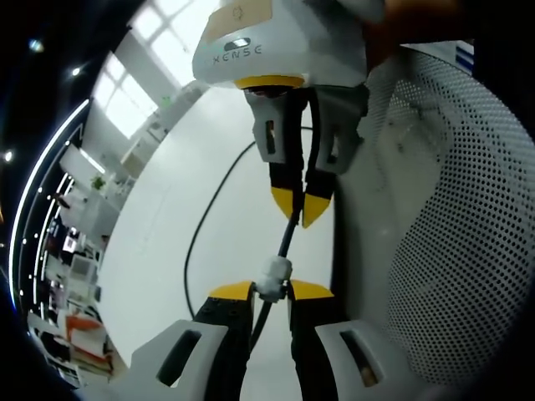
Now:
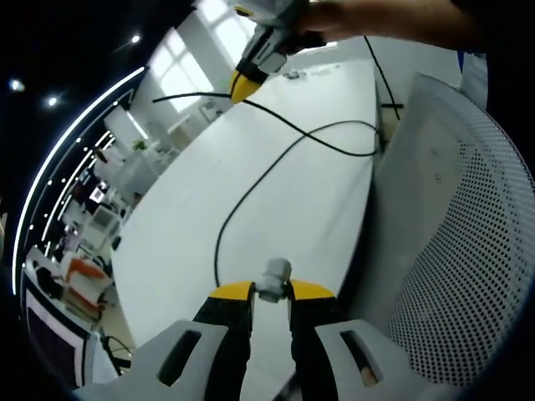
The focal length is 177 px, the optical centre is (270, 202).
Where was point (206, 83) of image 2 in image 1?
[149, 103]
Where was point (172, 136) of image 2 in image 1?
[126, 165]
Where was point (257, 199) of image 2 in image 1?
[213, 219]
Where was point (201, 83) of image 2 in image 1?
[144, 103]
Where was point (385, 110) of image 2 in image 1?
hidden
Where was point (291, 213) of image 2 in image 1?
[252, 228]
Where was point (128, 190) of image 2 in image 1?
[95, 234]
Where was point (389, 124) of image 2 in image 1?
hidden
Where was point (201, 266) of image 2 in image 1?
[178, 303]
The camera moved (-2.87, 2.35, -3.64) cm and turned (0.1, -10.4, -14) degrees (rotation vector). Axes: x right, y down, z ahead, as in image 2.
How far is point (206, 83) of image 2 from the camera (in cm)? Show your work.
Match in image 1: (149, 103)
Lens distortion: too large to triangulate
Estimated depth: about 267.4 cm
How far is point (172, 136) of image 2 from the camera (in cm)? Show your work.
Match in image 1: (126, 165)
Lens distortion: too large to triangulate
Estimated depth: about 264.2 cm
